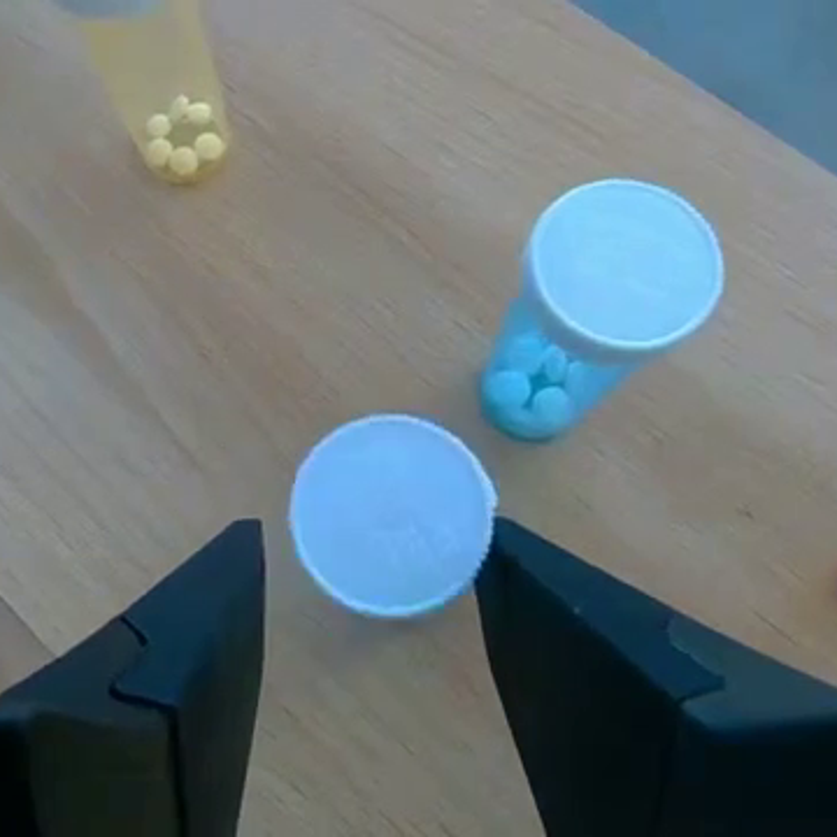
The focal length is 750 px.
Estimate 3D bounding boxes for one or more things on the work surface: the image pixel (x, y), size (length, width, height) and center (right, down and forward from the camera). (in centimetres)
- clear pill bottle: [617, 273]; [2.6, 2.5, 6.2]; [2.6, -1.3, 13.8] cm

